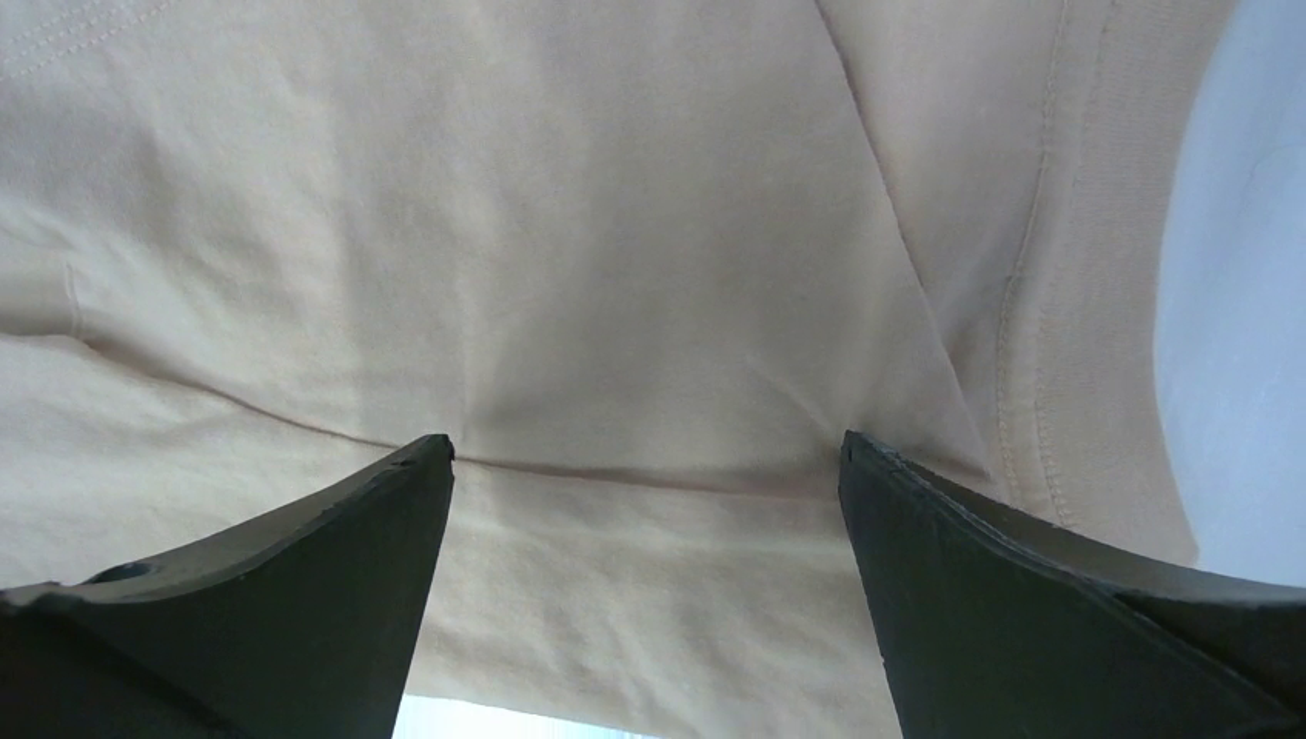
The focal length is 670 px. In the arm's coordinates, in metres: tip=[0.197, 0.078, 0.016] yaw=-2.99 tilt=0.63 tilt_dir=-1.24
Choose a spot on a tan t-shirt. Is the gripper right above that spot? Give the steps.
Tan t-shirt: at (632, 239)
Where the gripper would land: (650, 433)
Gap right in the picture ≈ -0.004 m
Gap up in the picture ≈ 0.045 m
Picture right, in the arm's axes = (cos(yaw), sin(yaw)) = (cos(-2.99), sin(-2.99)) = (-0.989, -0.151)
Picture up, in the arm's axes = (-sin(yaw), cos(yaw)) = (0.151, -0.989)
Move = gap right × picture right + gap up × picture up = -0.004 × (-0.989, -0.151) + 0.045 × (0.151, -0.989) = (0.011, -0.044) m
Goal = tip + move = (0.197, 0.078) + (0.011, -0.044) = (0.208, 0.034) m
Distance to move = √(0.011² + (-0.044)²) = 0.045 m
Lined up (within 0.02 m)? 0.045 ≥ 0.02, so no
